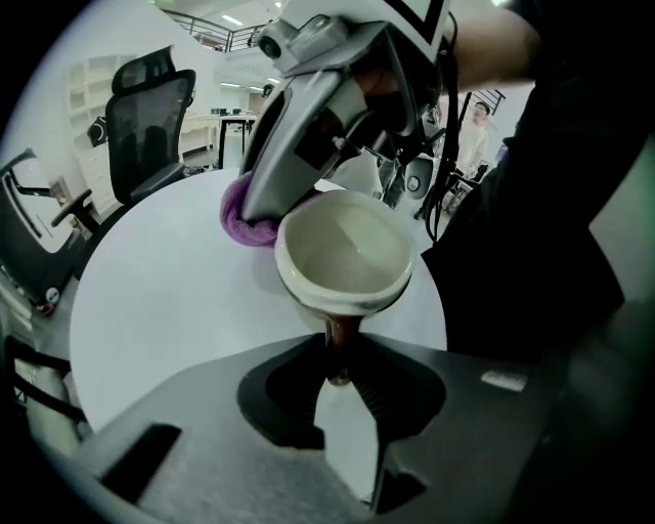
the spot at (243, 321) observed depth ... 0.121m.
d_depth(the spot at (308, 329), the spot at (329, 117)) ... 0.067m.
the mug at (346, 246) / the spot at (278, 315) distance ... 0.089m.
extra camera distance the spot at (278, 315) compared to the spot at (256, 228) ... 0.032m.
